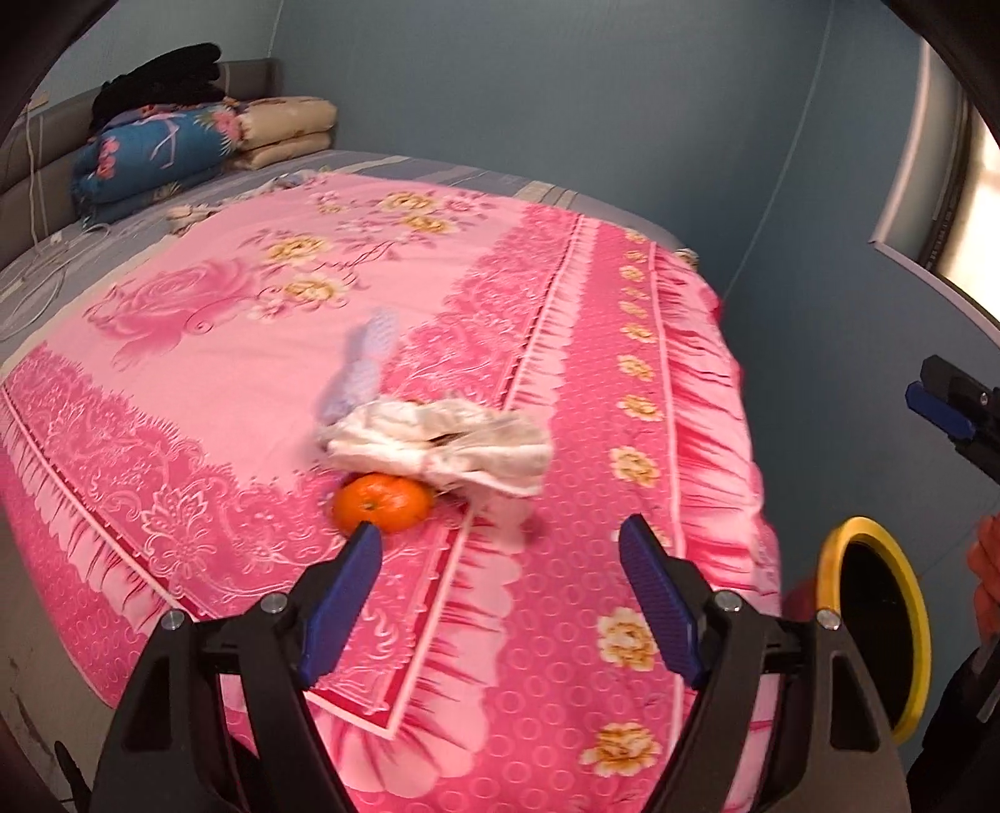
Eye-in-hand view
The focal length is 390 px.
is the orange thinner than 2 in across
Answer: Yes.
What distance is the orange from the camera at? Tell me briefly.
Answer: Looks like 9.2 in.
